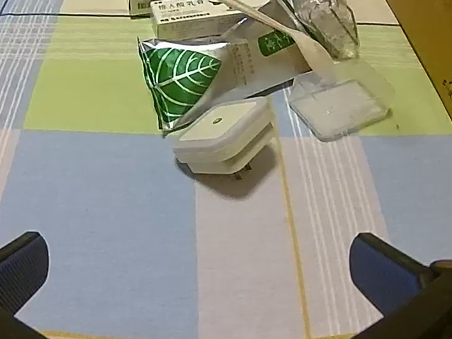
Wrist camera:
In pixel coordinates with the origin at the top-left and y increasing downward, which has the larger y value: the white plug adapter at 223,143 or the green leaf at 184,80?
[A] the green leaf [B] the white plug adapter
[B]
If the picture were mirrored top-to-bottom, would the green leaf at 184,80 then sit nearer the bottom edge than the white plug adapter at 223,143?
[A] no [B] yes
[B]
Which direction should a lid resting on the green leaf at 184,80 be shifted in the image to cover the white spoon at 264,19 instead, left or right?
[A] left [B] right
[B]
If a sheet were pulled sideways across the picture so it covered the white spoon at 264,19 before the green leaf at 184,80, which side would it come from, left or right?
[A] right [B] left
[A]
